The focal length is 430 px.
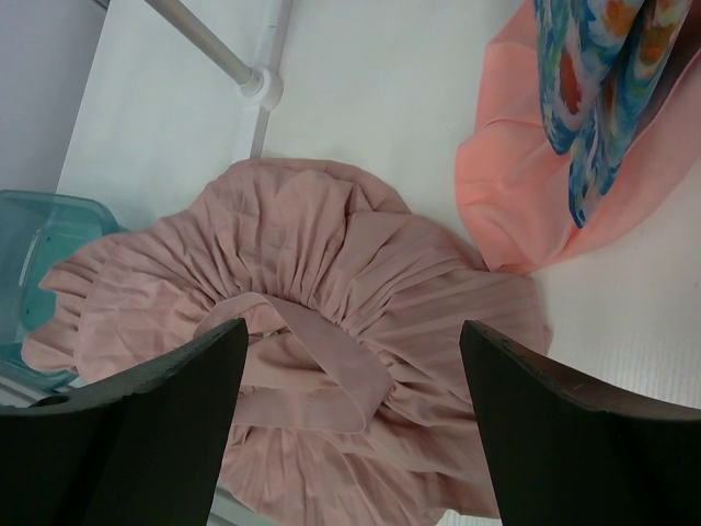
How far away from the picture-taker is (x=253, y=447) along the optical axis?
0.466m

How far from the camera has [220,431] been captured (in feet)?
0.412

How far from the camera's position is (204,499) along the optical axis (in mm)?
114

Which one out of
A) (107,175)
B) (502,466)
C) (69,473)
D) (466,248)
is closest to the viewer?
(69,473)

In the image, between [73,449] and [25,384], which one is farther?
[25,384]

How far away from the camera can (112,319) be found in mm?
483

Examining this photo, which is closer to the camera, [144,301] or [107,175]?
[144,301]

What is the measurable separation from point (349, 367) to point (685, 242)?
306mm

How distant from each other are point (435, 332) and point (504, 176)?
0.170 meters

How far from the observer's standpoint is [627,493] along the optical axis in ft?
0.202

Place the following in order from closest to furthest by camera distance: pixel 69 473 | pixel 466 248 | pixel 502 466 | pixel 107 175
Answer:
1. pixel 69 473
2. pixel 502 466
3. pixel 466 248
4. pixel 107 175

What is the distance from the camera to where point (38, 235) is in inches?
27.86

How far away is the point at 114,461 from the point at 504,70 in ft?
1.561

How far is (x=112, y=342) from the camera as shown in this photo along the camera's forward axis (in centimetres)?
48.4

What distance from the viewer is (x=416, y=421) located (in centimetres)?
37.0

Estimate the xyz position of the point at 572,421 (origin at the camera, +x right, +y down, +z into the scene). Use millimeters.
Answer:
(39, 29, 76)

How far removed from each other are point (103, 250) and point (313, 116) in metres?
0.306

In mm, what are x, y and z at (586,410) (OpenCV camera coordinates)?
(39, 25, 72)

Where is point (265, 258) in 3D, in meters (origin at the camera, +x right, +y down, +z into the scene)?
(-0.105, -0.005, 0.477)

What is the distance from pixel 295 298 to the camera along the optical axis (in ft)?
1.445

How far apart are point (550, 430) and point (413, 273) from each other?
30.3 cm

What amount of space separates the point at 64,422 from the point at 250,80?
547 millimetres

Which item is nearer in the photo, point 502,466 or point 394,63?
point 502,466
